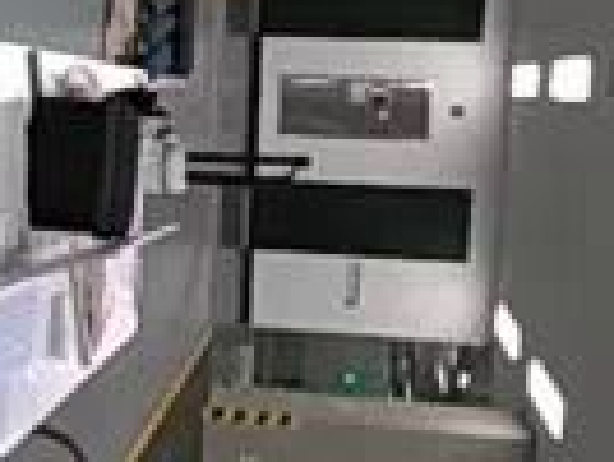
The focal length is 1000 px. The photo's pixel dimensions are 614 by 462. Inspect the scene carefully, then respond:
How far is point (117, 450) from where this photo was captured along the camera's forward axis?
568.4 centimetres

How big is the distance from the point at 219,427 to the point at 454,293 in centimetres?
283.1

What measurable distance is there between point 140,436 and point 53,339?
4802mm

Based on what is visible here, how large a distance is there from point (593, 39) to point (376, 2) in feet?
9.50

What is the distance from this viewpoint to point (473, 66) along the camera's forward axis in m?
9.46

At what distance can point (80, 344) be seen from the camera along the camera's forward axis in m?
1.78

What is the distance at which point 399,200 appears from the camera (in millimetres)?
9768

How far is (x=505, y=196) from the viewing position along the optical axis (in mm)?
9698

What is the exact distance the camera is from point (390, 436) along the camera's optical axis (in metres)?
8.30

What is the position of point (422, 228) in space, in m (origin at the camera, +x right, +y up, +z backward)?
(1.055, 0.027, -9.809)

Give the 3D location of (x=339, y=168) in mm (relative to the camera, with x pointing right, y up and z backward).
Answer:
(272, 603, -9740)

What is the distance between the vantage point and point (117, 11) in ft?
15.55

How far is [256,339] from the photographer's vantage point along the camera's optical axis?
33.979 ft

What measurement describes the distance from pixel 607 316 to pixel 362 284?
3904 mm

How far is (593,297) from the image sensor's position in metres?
6.62

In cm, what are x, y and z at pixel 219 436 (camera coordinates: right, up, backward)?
(-75.6, -171.1, -835.6)
